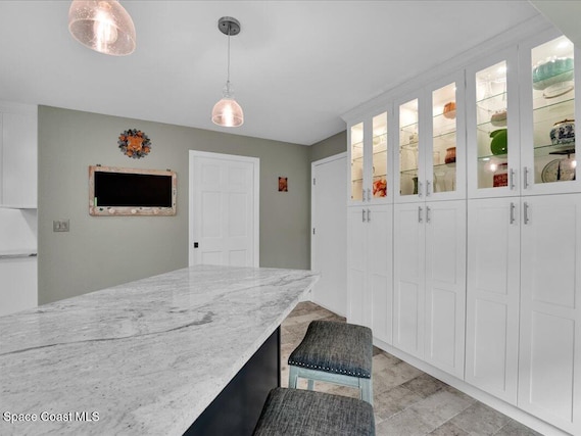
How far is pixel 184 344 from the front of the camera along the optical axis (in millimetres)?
686

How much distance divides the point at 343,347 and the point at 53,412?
3.48 ft

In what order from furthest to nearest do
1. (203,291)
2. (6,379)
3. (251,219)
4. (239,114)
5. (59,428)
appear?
(251,219), (239,114), (203,291), (6,379), (59,428)

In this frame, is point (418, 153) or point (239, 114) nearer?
point (239, 114)

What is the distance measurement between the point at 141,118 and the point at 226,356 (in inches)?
136

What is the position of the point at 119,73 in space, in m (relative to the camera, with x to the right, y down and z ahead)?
(-1.38, -1.17, 2.28)

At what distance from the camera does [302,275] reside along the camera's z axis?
1548 millimetres

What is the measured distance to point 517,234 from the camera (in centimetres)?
175

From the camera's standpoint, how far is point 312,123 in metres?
3.48

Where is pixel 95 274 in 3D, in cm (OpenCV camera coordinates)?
(-215, 62, 310)

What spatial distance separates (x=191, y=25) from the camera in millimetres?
1722

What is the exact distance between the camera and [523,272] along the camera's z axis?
1.72 meters

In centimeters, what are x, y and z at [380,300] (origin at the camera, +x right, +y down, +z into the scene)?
(84, 78, 268)

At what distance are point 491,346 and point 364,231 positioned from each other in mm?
1361

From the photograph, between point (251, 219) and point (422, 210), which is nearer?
point (422, 210)

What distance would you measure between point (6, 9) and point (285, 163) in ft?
10.3

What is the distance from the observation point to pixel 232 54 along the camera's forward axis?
2010mm

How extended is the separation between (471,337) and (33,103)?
4448 mm

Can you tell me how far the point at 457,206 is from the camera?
2071 mm

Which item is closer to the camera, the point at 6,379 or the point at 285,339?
the point at 6,379

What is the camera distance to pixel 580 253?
151 centimetres

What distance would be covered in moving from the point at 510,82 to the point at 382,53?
83 centimetres

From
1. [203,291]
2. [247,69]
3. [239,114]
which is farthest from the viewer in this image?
[247,69]
